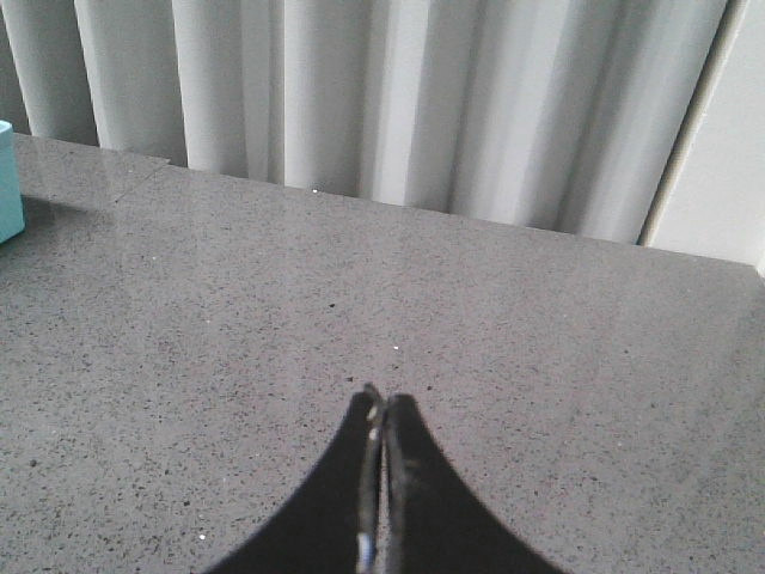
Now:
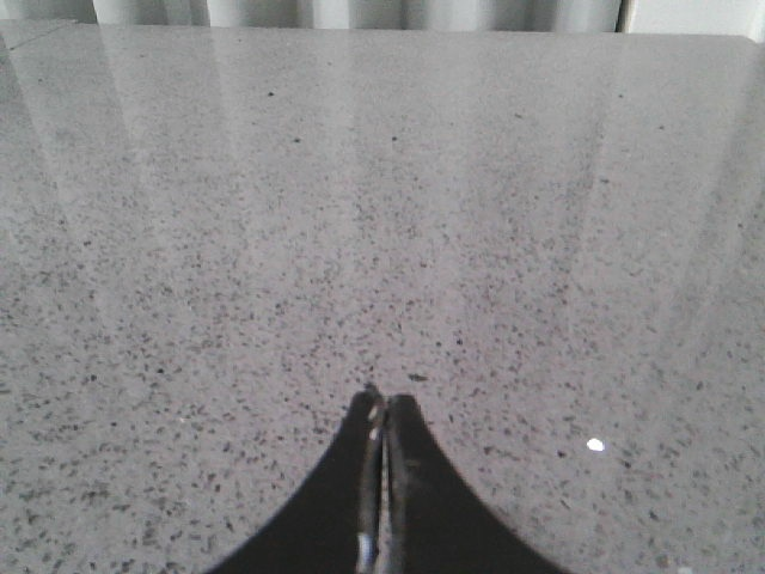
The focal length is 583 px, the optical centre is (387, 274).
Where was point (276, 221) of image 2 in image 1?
hidden
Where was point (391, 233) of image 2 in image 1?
hidden
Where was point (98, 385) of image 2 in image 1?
out of view
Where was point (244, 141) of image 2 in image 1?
[308, 374]
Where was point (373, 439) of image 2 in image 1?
on the gripper
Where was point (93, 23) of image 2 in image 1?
[184, 166]
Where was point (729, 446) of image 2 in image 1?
out of view
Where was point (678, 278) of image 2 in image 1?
out of view
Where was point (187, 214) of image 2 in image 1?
[261, 474]
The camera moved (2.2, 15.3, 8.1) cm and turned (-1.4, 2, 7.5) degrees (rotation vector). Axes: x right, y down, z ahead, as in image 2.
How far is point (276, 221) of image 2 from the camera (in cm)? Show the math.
Same point in image 1: hidden, so can't triangulate
Estimated depth ≈ 27.7 cm
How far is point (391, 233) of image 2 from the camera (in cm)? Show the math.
Same point in image 1: hidden, so can't triangulate
Estimated depth ≈ 26.8 cm
